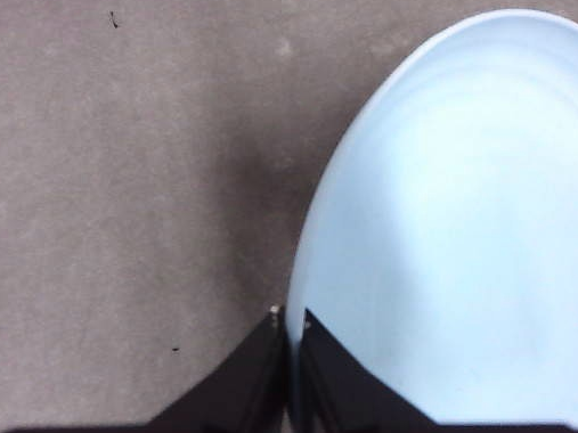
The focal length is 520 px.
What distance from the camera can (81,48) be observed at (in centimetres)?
39.6

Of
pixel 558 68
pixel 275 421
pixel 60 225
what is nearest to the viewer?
pixel 275 421

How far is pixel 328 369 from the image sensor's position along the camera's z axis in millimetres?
96

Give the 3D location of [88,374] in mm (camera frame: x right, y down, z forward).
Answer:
(-125, 98, 323)

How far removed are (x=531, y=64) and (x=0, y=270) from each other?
33.4cm

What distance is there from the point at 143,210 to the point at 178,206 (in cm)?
2.4

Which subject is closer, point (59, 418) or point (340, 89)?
point (59, 418)

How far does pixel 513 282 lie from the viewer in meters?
0.19

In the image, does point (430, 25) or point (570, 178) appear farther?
point (430, 25)

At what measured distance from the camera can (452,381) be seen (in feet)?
0.58

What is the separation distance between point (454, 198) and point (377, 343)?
0.06m

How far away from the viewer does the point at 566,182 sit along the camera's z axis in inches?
7.83

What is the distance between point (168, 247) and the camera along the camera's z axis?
0.34m

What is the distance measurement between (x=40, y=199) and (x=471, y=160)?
29.6 cm

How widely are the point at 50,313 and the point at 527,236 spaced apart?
28.7cm

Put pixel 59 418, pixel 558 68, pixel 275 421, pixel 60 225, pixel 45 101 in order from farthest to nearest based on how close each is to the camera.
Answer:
pixel 45 101, pixel 60 225, pixel 59 418, pixel 558 68, pixel 275 421

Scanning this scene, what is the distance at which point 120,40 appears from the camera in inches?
15.59

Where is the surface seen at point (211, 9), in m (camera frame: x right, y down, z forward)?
(-0.059, -0.159, 0.400)

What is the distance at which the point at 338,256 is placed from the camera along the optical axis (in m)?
0.15

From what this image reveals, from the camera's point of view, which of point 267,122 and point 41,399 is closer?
point 41,399

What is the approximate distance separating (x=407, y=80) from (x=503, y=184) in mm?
57

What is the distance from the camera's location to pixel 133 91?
1.253 ft

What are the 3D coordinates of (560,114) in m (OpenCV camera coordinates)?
(0.101, -0.038, 0.194)
